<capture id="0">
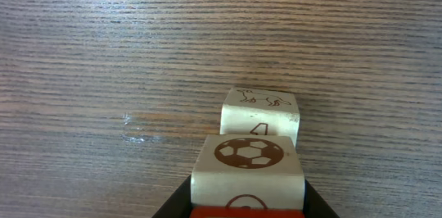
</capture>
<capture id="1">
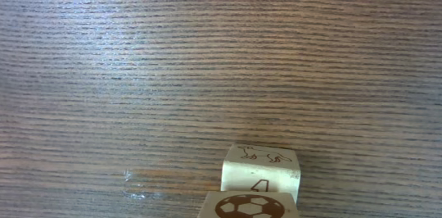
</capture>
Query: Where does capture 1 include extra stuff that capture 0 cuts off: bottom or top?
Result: top
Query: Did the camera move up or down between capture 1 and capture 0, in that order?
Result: down
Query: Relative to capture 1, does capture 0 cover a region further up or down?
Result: down
